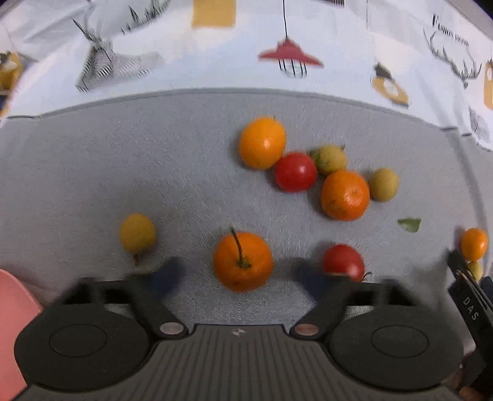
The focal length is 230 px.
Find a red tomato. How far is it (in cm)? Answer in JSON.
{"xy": [295, 169], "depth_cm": 16.0}
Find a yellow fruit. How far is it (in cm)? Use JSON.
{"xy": [384, 181], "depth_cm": 16.3}
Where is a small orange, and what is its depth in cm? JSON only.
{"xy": [344, 198], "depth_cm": 14.9}
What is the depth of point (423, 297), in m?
0.147
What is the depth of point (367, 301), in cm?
7.9
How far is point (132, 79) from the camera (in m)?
0.213
